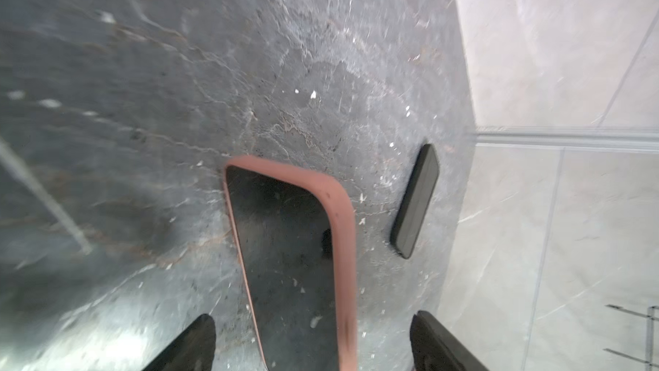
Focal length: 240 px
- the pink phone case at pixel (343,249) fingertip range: 3.6 cm
